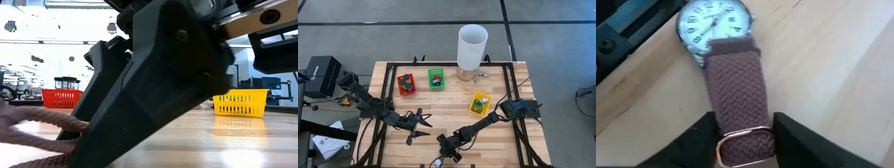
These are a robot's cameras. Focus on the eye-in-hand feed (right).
Looking at point x=825, y=166 and point x=644, y=24, the one further back is point x=644, y=24.
The depth of the wristwatch near x=725, y=75 is 95 mm.
Of the two, point x=778, y=145 and point x=676, y=16, the one nearest the camera is point x=778, y=145.
In the real scene, the wristwatch near x=725, y=75 and point x=759, y=104 are separated by 19 mm, point to point.
